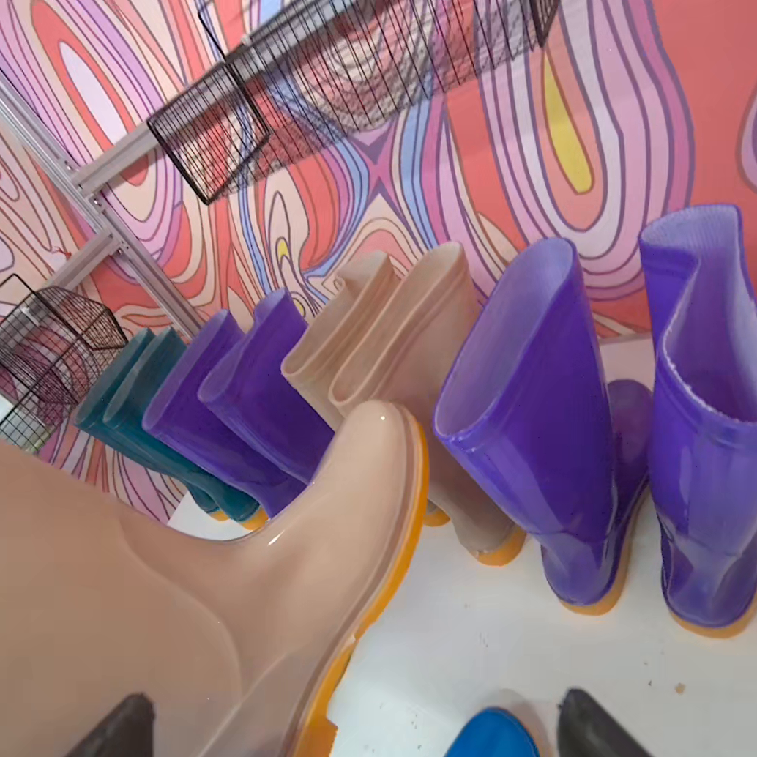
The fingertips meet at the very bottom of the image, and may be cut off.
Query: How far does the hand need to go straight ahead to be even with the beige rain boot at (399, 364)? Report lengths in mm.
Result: About 297mm.
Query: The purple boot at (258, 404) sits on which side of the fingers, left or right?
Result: Left, no doubt.
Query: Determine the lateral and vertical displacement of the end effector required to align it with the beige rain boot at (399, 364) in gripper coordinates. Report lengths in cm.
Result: Move 2.8cm to the right and 3.3cm down.
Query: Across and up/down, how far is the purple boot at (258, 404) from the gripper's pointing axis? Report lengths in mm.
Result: Go 106mm to the left and 106mm down.
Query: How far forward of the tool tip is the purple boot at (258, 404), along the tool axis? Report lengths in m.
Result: 0.398m more.
